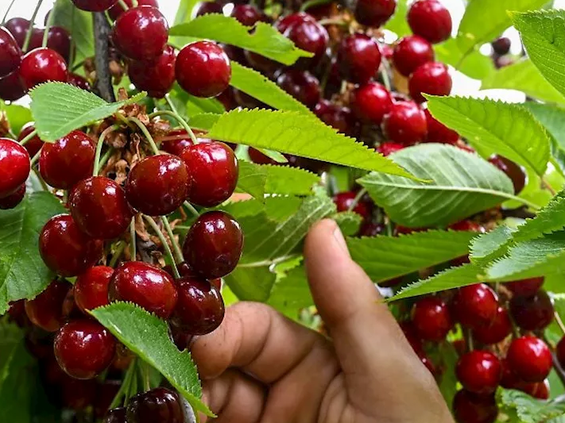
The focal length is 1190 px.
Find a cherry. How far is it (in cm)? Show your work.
Pixel: (144, 287)
Edge pixels: (113, 274), (175, 301)
Size in the image = sqrt((175 - 113)**2 + (301 - 274)**2) = 68 px
True size ~ 2.1 cm
Depth = focal length * true size / size in the image = 1190 * 2.1 / 68 = 36.8 cm
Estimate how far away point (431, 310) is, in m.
0.501
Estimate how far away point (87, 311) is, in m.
0.380
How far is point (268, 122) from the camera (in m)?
0.373
